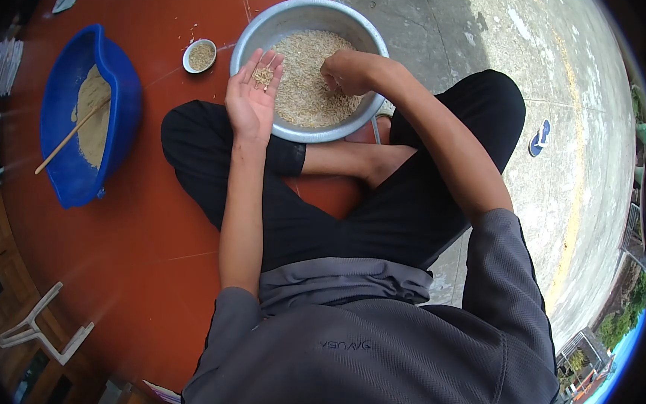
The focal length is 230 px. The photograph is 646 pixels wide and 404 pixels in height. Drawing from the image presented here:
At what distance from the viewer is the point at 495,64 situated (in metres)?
0.666

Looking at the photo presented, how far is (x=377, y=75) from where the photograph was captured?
274 millimetres

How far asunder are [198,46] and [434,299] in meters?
1.399

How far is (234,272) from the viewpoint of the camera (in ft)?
1.166

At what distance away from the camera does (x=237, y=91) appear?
303mm

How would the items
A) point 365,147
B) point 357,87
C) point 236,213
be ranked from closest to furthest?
point 357,87 → point 236,213 → point 365,147

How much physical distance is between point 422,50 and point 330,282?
33.03 inches

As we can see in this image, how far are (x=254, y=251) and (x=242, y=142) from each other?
0.183 metres

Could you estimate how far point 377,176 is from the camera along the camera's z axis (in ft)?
1.503

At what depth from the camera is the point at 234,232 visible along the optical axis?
0.353 metres

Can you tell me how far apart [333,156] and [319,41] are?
0.259 m

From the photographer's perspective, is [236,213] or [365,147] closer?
[236,213]

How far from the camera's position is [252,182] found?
1.161ft

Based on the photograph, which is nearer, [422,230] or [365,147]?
[422,230]

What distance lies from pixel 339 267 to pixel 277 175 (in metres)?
0.222

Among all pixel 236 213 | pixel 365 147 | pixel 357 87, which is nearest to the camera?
pixel 357 87

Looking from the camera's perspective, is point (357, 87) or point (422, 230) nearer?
point (357, 87)

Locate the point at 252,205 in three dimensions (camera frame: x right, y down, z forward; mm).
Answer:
(-115, 6, 365)

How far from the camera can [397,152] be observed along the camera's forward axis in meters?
0.477

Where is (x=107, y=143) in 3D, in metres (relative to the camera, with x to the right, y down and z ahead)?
(-0.409, -0.118, 0.285)

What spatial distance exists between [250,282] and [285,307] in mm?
81

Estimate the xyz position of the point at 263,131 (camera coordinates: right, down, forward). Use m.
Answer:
(-0.093, -0.114, 0.349)

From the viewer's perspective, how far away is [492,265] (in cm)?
19.8
